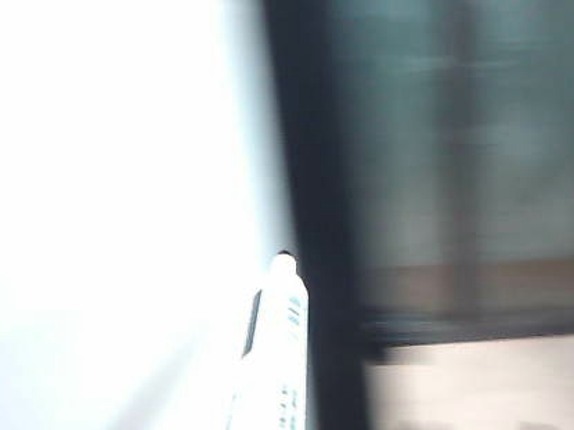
> What's the length of the vector from the spot at (447, 328) to the pen at (269, 396)? Round it. Spell it out.
one hundred ninety-eight centimetres
> Which has the larger depth value, the spot at (262, 354) or the spot at (320, 108)?
the spot at (320, 108)
> Tell me the distance between the camera and the pen at (269, 396). Round it. Spell it out.
twelve centimetres
> I want to know how far the spot at (452, 137) is from the camera. Round it. Spell it out.
one hundred eighty-three centimetres
> From where this photo was taken, how far away is the spot at (447, 328)? Round it. Spell it out.
two hundred centimetres
> Camera distance of the spot at (451, 120)? Round it. Spell it out.
one hundred eighty-one centimetres
